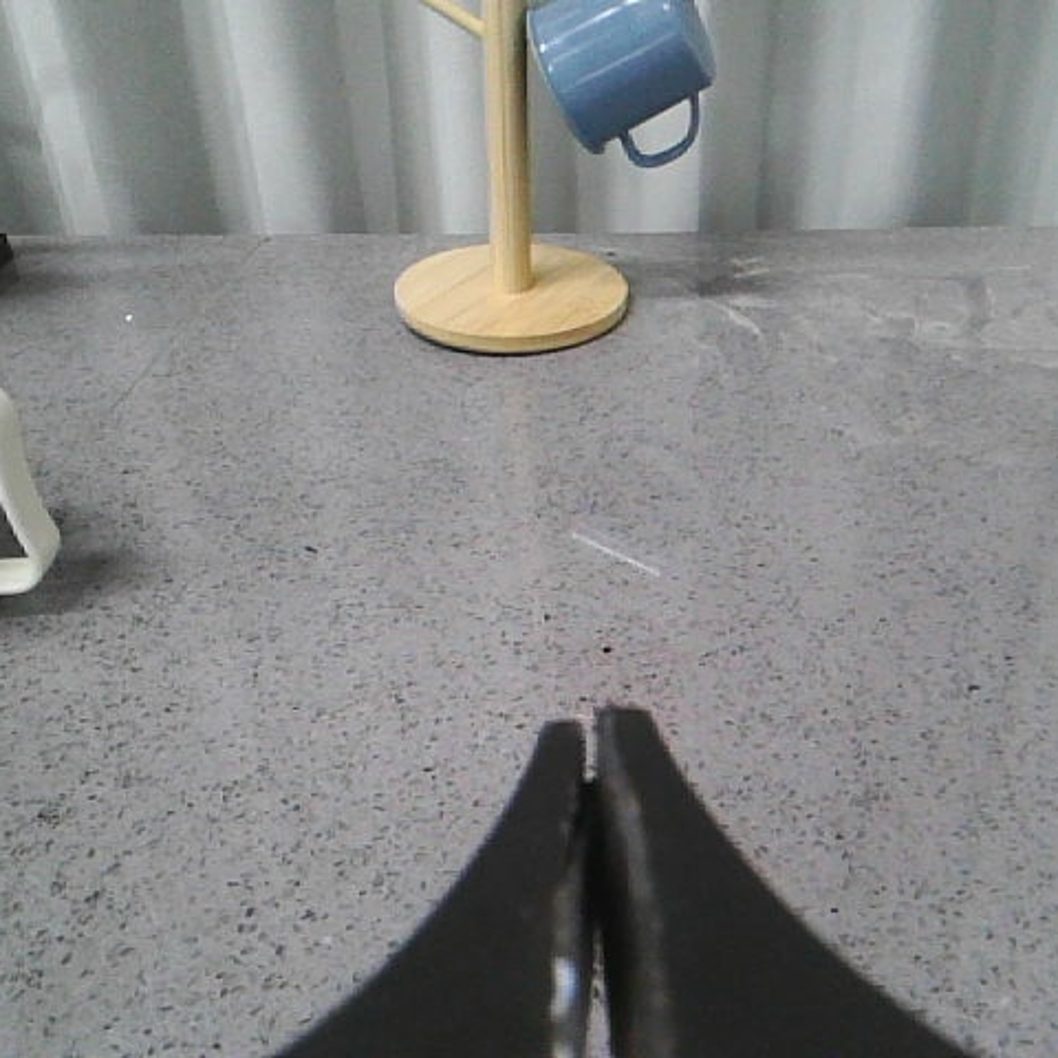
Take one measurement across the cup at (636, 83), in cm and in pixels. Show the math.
Physical span ≈ 7.6 cm
Endpoints: (549, 83), (708, 83)
Apparent span = 708 − 549 = 159 px
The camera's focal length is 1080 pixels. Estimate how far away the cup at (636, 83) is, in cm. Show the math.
Distance = focal length × physical span / apparent span = 1080 × 7.6 / 159 = 51.6 cm
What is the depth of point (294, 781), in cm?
31.0
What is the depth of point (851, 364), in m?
0.535
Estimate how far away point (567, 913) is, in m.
0.078
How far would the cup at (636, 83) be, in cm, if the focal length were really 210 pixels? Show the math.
Distance = focal length × physical span / apparent span = 210 × 7.6 / 159 = 10.0 cm
